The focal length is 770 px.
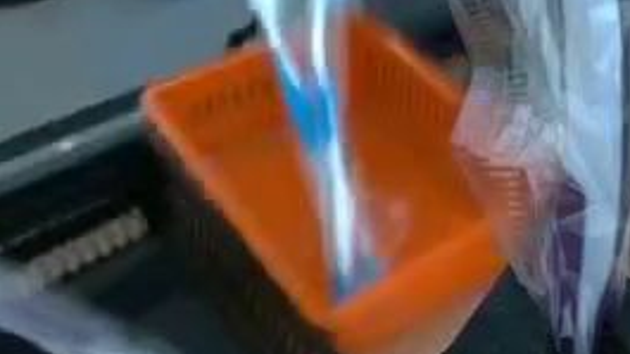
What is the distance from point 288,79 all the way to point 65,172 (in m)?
0.098

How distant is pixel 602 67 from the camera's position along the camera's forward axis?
9.1cm

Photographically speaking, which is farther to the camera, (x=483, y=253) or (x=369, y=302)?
(x=483, y=253)

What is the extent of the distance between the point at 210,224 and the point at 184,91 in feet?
0.244

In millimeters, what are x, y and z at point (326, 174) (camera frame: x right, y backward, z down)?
(6, -329, -1)

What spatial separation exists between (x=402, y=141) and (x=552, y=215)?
0.295 metres

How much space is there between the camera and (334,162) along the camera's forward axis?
1.088 ft

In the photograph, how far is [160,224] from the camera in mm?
371

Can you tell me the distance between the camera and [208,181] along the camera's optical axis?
0.316 m

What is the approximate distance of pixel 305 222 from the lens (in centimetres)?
36.2

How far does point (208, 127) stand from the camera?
383 mm

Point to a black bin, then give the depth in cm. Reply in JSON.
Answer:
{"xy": [234, 314], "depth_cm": 32.5}

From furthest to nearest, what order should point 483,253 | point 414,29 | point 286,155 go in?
1. point 414,29
2. point 286,155
3. point 483,253

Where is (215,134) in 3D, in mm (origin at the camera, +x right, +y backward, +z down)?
(-45, -387, -21)

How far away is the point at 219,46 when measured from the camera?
1.935 m

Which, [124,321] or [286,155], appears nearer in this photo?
[124,321]

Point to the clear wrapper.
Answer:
(567, 348)

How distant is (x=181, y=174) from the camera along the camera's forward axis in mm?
331

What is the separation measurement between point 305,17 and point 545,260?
28.9 centimetres
